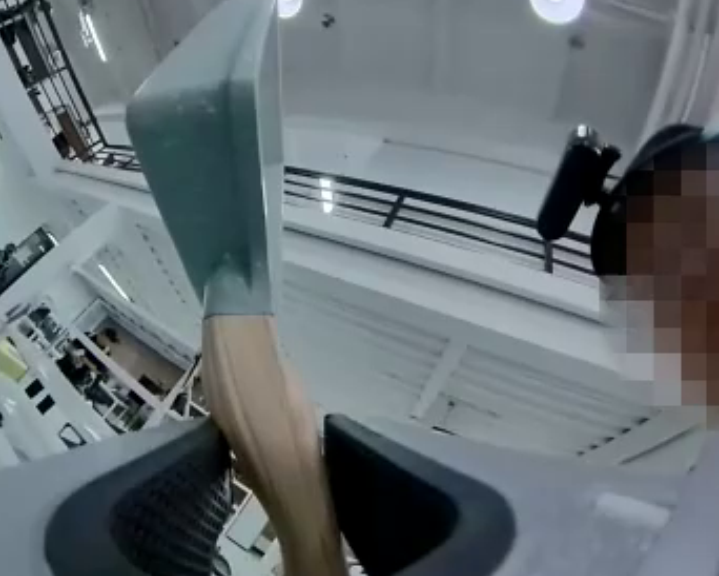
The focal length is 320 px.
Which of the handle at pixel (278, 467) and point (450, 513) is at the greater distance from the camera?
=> The handle at pixel (278, 467) is more distant.
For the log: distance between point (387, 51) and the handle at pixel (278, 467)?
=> I get 4.62m.
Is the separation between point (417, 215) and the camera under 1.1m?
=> No.
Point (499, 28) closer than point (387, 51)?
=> Yes.
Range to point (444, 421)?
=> 3.28m, roughly.
